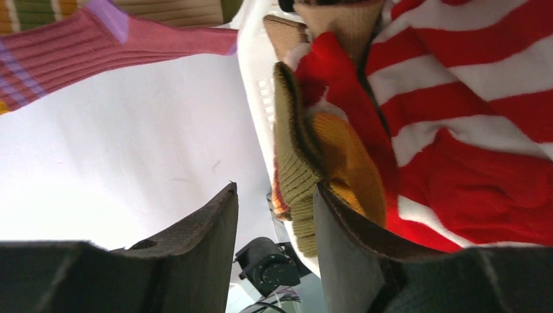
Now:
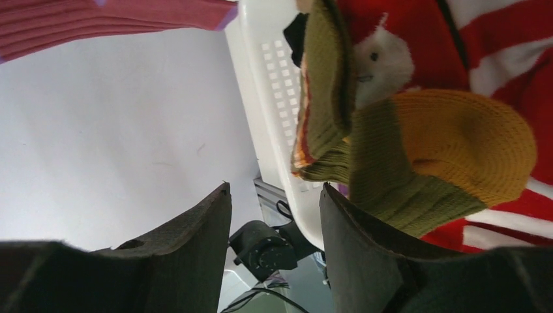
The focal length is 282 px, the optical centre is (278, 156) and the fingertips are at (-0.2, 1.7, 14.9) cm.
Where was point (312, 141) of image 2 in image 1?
[286, 191]
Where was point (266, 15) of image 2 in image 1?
[260, 56]
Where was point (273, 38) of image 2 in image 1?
[268, 76]
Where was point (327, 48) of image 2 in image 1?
[282, 109]
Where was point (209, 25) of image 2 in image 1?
[220, 50]
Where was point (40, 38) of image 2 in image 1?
[75, 73]
